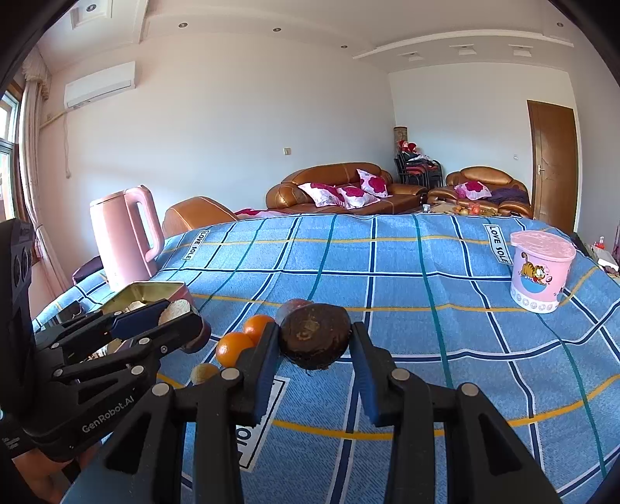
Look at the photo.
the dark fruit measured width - 3.2 centimeters
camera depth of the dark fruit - 10.4 centimeters
